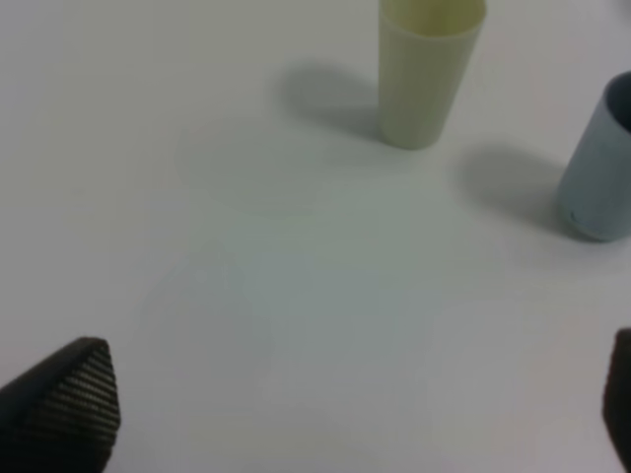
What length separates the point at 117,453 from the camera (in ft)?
1.055

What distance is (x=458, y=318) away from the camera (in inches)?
14.97

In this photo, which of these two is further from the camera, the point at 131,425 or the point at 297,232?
the point at 297,232

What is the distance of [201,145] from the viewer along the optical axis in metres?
0.470

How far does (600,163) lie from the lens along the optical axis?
37.2 cm

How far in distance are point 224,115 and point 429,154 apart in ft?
0.555

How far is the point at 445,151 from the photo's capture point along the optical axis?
1.555ft

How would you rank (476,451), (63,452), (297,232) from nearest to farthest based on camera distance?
(63,452), (476,451), (297,232)

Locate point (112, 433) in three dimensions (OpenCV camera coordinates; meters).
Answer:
(-0.043, 0.040, 0.125)

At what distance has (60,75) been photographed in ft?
1.695

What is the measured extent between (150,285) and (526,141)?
0.311m

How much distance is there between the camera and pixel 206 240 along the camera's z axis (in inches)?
16.25

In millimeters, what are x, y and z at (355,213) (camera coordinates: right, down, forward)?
(25, -20, 432)

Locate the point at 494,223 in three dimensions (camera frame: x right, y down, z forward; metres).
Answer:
(0.124, -0.012, 0.431)

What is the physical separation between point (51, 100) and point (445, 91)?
1.044 ft

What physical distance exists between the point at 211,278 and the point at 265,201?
0.248 feet

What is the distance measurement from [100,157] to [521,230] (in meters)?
0.317

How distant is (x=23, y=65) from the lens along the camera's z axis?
52.3 cm

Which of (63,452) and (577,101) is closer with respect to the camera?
(63,452)

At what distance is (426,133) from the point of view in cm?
45.4

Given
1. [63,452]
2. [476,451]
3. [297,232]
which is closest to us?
[63,452]

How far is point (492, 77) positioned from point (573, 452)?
32.9 cm
